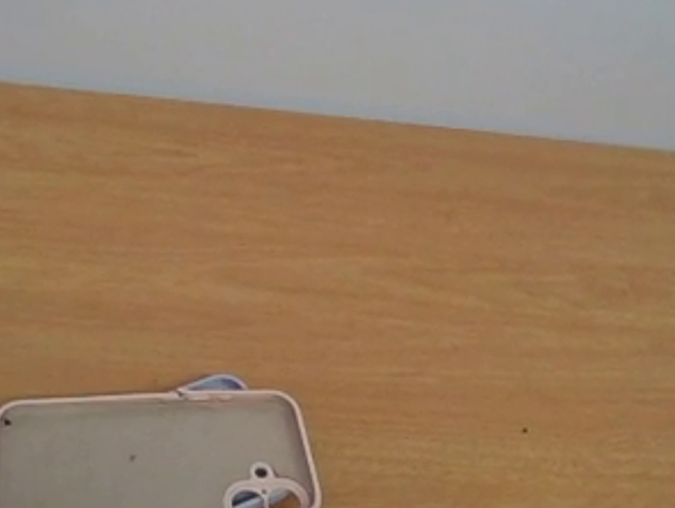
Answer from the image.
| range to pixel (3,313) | 0.485 m. |
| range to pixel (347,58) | 0.677 m. |
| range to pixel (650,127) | 0.768 m. |
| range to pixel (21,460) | 0.405 m. |
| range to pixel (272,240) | 0.583 m. |
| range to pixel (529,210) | 0.673 m. |
